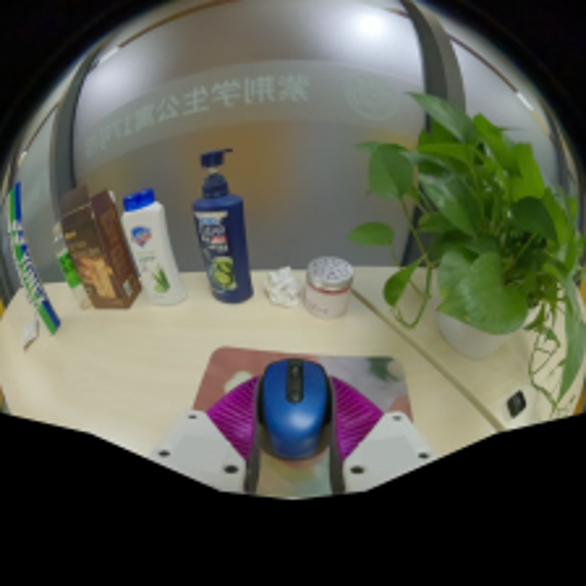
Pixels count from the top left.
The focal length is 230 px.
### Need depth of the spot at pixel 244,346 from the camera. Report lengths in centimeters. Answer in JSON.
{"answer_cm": 30.4}

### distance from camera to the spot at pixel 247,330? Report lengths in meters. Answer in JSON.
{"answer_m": 0.327}

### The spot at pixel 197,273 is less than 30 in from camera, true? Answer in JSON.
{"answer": true}

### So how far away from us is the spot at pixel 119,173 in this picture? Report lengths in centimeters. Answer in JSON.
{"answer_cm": 37.3}

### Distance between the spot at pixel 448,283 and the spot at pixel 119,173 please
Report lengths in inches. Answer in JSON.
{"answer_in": 26.1}

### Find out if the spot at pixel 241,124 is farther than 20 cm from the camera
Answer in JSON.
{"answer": true}

